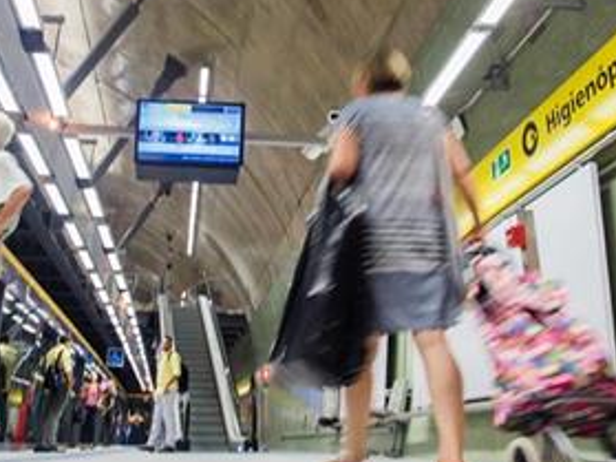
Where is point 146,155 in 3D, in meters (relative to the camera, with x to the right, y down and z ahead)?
(-1.59, -0.74, 7.37)

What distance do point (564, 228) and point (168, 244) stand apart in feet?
61.8

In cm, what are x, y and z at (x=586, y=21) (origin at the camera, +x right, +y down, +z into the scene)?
(178, -135, 488)

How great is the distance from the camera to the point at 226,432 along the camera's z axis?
1570 cm

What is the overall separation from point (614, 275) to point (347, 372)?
107 inches

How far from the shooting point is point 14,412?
1295 cm

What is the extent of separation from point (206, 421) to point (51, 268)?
15.5 ft

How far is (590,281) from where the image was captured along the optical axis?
4.48 metres

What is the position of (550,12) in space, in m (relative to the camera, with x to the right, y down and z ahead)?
(1.70, -1.54, 5.33)

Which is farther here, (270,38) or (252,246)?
(252,246)

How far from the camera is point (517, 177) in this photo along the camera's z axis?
5.63 meters

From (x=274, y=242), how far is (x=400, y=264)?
12.7 meters

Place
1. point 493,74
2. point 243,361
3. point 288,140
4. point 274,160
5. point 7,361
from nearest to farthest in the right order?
point 493,74 < point 288,140 < point 7,361 < point 274,160 < point 243,361

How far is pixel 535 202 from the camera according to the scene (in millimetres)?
5255

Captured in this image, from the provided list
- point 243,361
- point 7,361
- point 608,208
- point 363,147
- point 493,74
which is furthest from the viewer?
point 243,361

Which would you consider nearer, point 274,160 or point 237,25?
point 237,25

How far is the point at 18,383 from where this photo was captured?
43.0 feet

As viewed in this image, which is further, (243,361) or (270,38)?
(243,361)

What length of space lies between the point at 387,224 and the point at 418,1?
4965 mm

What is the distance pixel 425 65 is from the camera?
720 cm

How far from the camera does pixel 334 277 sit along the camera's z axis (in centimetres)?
234

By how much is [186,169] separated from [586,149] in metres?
4.04

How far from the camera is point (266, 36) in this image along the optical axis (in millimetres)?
8858
